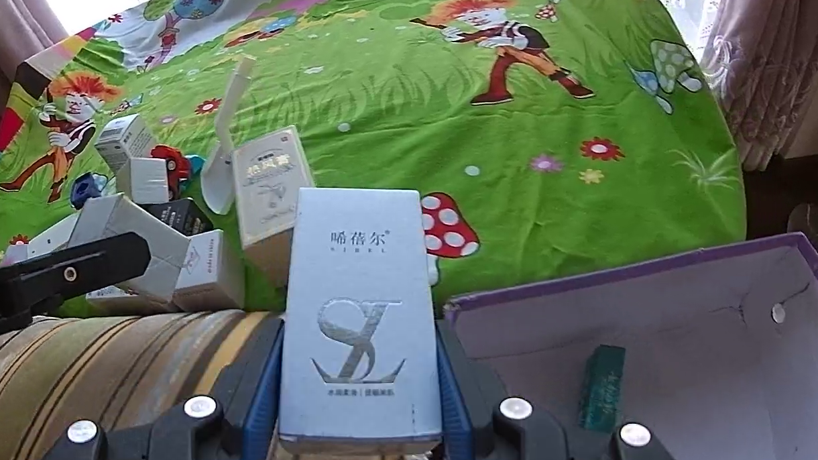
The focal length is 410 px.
- Can you tell me whether the green cartoon sheet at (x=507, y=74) or the striped cushion is closer to the camera?
= striped cushion
- What distance is the white box at (x=359, y=338) from the camera at in centimetres? No need to be exact. Digits only.
= 10
- Can I get the width of the white box at (x=359, y=338) in centimetres? No need to be exact. Digits only.
= 4
